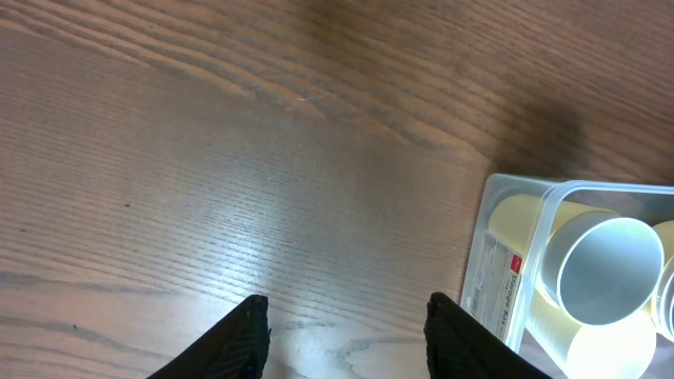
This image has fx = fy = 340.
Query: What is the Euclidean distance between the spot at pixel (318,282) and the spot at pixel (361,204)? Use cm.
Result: 8.3 cm.
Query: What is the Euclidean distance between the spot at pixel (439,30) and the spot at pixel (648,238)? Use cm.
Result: 21.0 cm.
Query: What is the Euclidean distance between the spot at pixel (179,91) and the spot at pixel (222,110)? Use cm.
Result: 3.5 cm.
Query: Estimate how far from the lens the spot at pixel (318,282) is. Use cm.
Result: 31.4 cm.
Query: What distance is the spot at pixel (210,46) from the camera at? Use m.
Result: 0.260 m.
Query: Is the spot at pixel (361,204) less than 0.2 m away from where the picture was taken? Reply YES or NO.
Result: NO.
